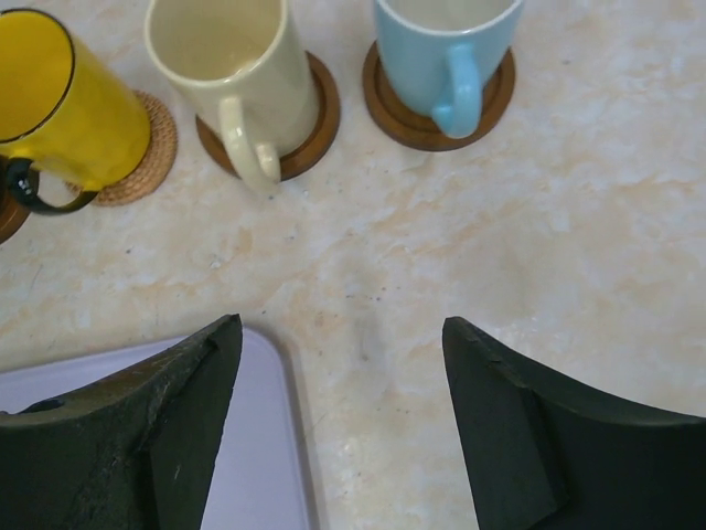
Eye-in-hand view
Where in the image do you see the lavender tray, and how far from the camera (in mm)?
271,442, 285 millimetres

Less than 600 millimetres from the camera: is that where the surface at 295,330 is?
yes

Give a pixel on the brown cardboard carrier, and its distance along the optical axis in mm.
can't see any brown cardboard carrier

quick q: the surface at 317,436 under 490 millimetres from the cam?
yes

